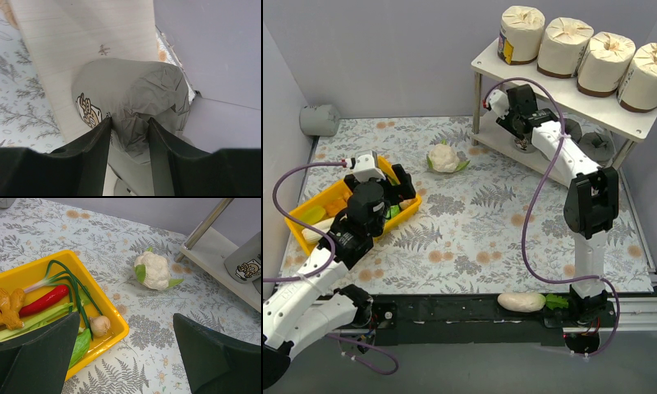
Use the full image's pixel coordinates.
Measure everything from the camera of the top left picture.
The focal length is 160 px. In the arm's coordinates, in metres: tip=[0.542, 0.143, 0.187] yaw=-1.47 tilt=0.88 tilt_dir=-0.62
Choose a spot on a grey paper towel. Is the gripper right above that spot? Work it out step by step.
Grey paper towel: at (130, 86)
Going straight down, the gripper lands at: (129, 120)
Gap right in the picture ≈ -0.004 m
Gap up in the picture ≈ 0.034 m
Picture right, in the arm's axes = (cos(yaw), sin(yaw)) = (cos(-1.47), sin(-1.47)) = (0.101, -0.995)
Picture up, in the arm's axes = (-sin(yaw), cos(yaw)) = (0.995, 0.101)
Move = gap right · picture right + gap up · picture up = -0.004 · (0.101, -0.995) + 0.034 · (0.995, 0.101) = (0.033, 0.007) m
Target = tip + move = (0.542, 0.143) + (0.033, 0.007) = (0.575, 0.150) m
Distance to move = √(0.033² + 0.007²) = 0.034 m
Lined up (within 0.02 m)? 0.034 ≥ 0.02, so no
